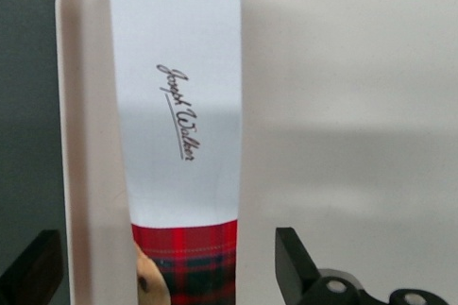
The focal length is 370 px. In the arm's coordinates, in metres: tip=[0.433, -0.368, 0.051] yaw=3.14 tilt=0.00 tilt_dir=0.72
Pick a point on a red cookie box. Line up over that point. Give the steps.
Red cookie box: at (176, 118)
Spot straight below the gripper: (165, 229)
Error right in the picture ~ 0.007 m
Error up in the picture ~ 0.058 m
Picture right, in the arm's axes = (cos(yaw), sin(yaw)) = (cos(3.14), sin(3.14)) = (-1.000, 0.002)
Picture up, in the arm's axes = (-sin(yaw), cos(yaw)) = (-0.002, -1.000)
Move = error right * picture right + error up * picture up = 0.007 * (-1.000, 0.002) + 0.058 * (-0.002, -1.000) = (-0.007, -0.058) m
Goal = tip + move = (0.433, -0.368) + (-0.007, -0.058) = (0.426, -0.426) m
Distance to move = sqrt((-0.007)**2 + (-0.058)**2) = 0.058 m
Lined up before moving (within 0.02 m)? 0.058 >= 0.02, so no
